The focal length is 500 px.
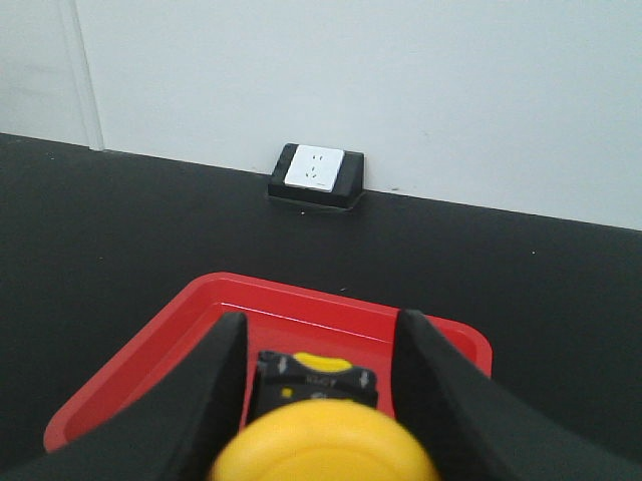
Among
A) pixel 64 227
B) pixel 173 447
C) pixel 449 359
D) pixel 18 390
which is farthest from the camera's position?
pixel 64 227

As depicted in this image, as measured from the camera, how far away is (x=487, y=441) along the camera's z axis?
0.219 ft

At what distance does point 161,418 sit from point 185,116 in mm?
955

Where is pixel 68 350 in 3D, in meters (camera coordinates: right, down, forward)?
(-0.261, 0.132, 0.521)

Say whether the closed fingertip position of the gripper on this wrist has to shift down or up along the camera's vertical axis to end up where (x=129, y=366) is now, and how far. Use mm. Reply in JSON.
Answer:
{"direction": "down", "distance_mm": 104}

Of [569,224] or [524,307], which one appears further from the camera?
[569,224]

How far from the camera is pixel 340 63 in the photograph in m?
0.815

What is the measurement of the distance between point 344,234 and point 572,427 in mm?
394

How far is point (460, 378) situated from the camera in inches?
3.39

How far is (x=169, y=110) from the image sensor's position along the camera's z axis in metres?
0.973

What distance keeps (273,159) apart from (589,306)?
1.906ft

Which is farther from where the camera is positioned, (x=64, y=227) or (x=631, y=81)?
(x=64, y=227)

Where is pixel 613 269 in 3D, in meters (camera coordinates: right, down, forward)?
(0.398, 0.061, 0.672)

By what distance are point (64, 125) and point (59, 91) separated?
0.076 metres

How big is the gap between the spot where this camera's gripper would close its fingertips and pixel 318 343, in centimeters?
42.0

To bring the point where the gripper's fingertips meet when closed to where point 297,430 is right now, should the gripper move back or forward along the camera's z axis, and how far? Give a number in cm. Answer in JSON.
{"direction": "back", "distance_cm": 4.0}

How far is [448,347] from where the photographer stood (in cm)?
9.6

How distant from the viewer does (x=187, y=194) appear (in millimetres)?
867

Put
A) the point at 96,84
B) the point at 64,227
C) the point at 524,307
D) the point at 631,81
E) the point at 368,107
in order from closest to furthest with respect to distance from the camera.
the point at 524,307 < the point at 631,81 < the point at 64,227 < the point at 368,107 < the point at 96,84

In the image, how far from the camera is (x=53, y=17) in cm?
96.2

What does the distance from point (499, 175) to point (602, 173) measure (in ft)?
0.482

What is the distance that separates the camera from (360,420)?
3.27 inches

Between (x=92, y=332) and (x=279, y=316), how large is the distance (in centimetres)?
20.3

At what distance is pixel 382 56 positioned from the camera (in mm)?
787

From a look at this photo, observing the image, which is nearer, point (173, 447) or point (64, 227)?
point (173, 447)

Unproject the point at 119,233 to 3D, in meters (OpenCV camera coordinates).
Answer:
(-0.297, 0.015, 0.742)

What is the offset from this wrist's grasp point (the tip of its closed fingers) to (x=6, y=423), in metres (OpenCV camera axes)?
(-0.276, 0.146, 0.318)
